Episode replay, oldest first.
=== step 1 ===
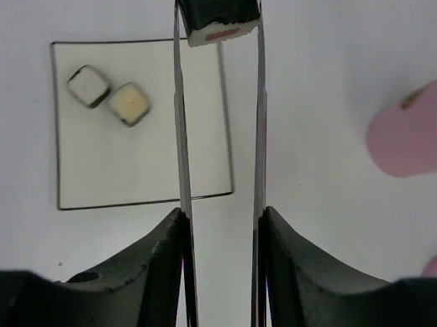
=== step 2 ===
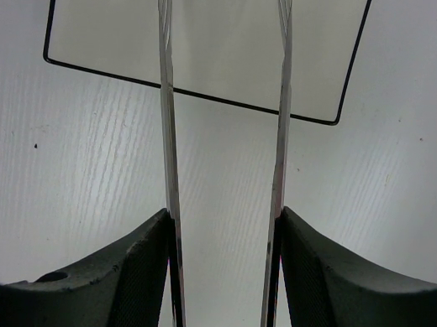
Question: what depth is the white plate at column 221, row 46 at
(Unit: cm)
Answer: Estimated at 24.7 centimetres.

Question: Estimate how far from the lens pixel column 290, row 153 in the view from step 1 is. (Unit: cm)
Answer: Close to 45.1 centimetres.

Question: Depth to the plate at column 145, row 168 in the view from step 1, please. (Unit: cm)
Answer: It's about 42.5 centimetres away.

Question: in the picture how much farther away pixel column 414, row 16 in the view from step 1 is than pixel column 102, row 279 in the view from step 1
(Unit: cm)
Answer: Estimated 43.2 centimetres.

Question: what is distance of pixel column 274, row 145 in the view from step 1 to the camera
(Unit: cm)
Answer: The depth is 45.1 centimetres.

